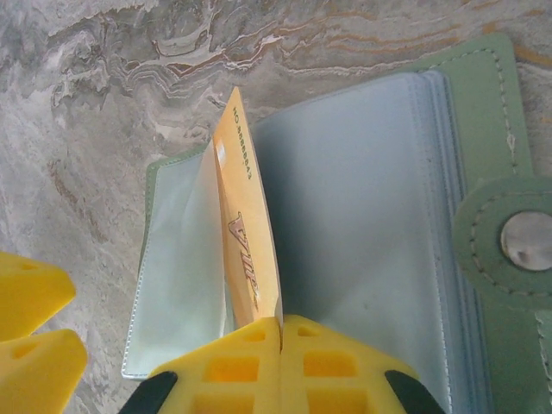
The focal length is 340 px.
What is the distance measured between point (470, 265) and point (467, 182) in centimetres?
2.2

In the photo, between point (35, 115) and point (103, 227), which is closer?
point (103, 227)

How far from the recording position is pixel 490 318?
0.271ft

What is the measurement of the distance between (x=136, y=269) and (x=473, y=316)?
0.16 metres

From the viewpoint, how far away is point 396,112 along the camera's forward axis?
0.10 metres

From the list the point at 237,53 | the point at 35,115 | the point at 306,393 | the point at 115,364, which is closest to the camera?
the point at 306,393

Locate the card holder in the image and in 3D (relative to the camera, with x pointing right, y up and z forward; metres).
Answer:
[481,95], at (0.054, 0.030, 0.088)

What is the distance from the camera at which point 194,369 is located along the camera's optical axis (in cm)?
6.5

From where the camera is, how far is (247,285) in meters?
0.12

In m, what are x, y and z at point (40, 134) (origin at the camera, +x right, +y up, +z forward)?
(-0.209, 0.064, 0.295)

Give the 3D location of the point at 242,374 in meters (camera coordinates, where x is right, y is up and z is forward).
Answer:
(-0.007, -0.036, 0.072)

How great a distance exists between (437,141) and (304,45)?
0.06 meters

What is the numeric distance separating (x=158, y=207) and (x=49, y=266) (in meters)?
0.06

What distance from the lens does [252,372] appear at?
0.07 meters

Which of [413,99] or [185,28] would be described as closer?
[413,99]

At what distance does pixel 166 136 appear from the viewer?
6.89 inches

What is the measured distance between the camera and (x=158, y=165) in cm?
17.8

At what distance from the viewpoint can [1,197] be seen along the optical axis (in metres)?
0.36
